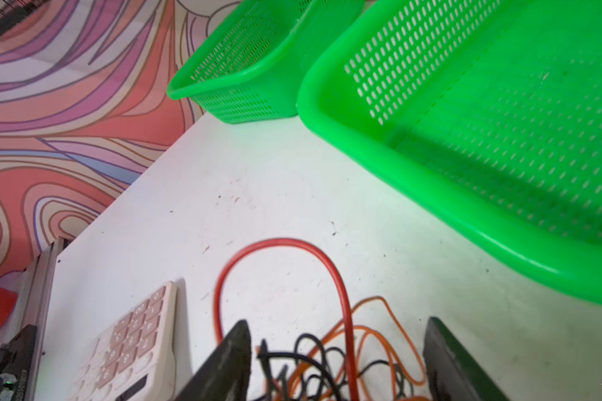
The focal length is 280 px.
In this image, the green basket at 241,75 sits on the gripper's left.
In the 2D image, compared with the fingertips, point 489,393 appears lower.
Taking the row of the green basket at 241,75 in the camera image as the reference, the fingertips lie below it.
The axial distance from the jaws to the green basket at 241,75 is 0.28 m.
